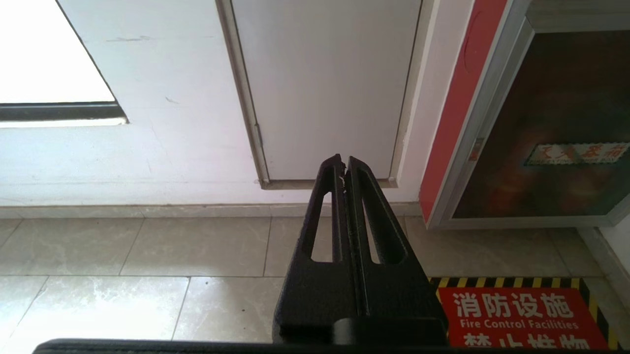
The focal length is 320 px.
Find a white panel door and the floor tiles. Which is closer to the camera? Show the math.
White panel door: pixel (324, 88), depth ≈ 103.5 cm
Floor tiles: pixel (147, 246), depth ≈ 139.2 cm
Depths: 103.5 < 139.2
Answer: white panel door
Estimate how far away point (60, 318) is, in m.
1.198
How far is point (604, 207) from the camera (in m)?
1.127
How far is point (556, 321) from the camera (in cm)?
111.5
